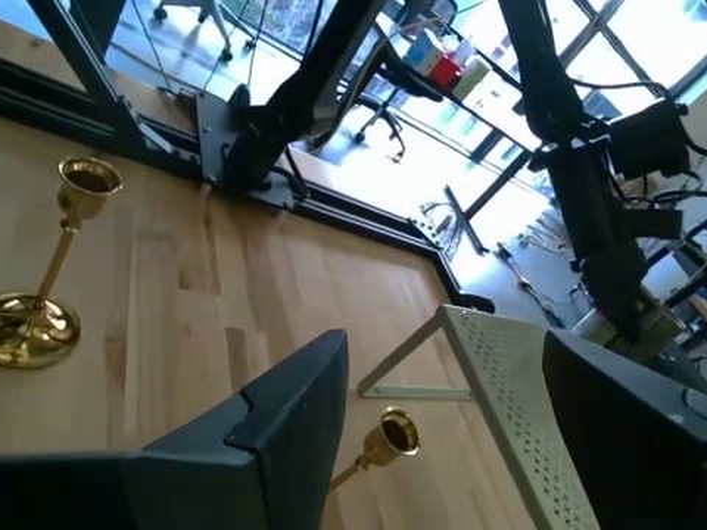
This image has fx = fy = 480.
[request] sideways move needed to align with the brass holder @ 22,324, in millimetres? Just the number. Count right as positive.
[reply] -291
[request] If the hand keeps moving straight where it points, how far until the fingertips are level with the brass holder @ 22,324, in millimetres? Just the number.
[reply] 206
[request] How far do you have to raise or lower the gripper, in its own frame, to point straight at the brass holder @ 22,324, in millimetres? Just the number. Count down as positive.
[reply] 105
